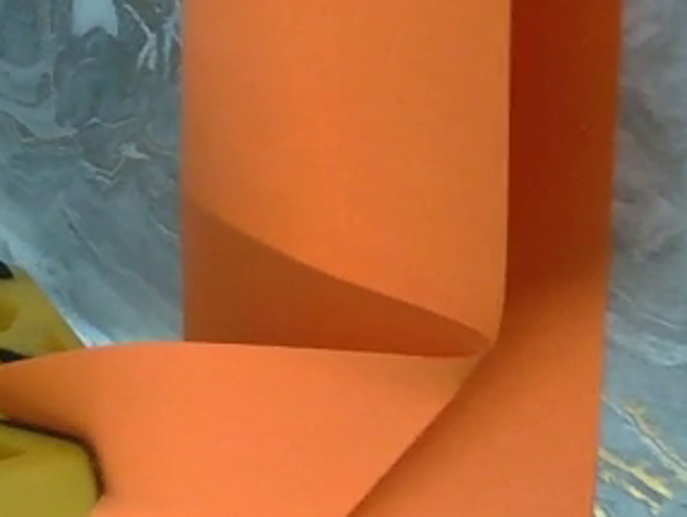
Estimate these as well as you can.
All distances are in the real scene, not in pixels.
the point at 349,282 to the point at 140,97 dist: 3 inches.
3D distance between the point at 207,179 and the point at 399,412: 3 inches.
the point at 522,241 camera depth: 5 inches.
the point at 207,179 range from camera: 7 inches.
